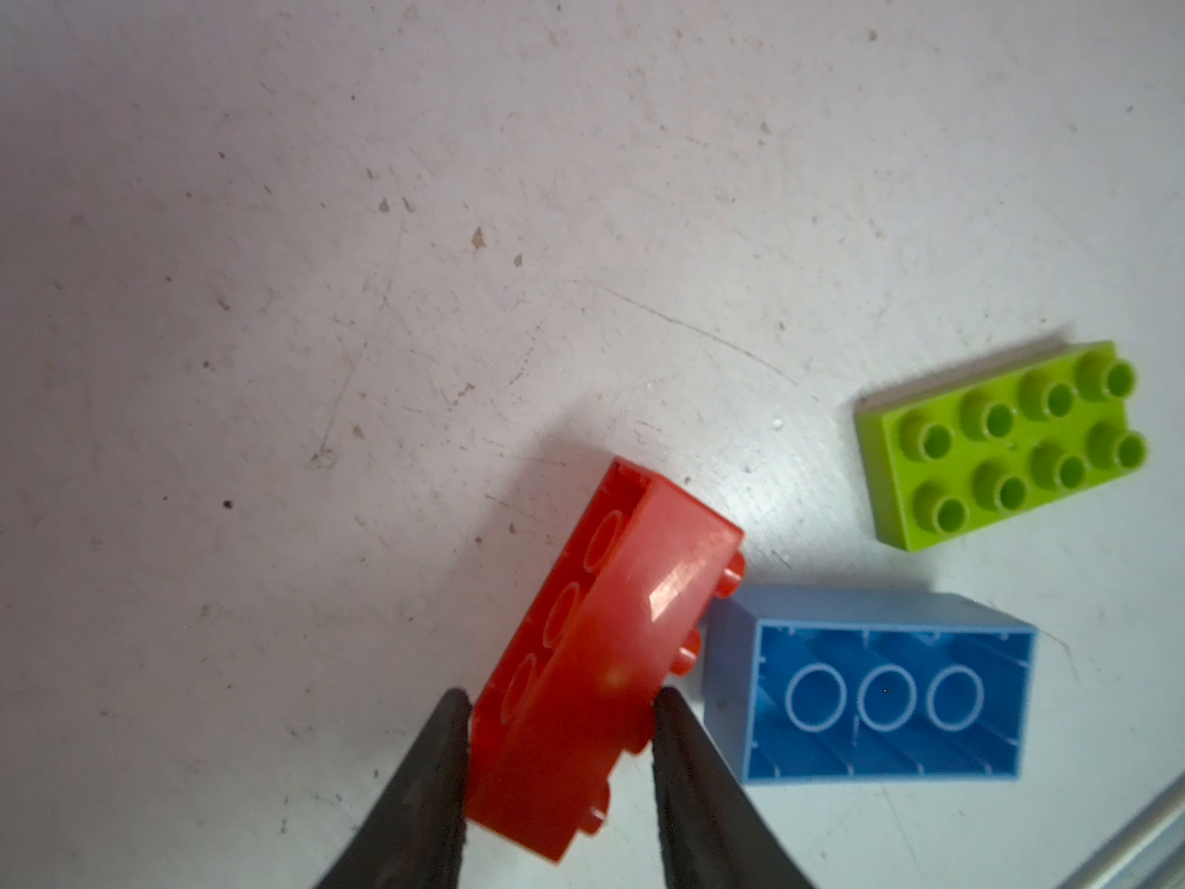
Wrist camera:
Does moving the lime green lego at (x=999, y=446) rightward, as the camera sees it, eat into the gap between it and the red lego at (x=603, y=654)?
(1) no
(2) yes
1
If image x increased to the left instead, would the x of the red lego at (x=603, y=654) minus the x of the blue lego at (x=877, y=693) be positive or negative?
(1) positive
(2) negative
1
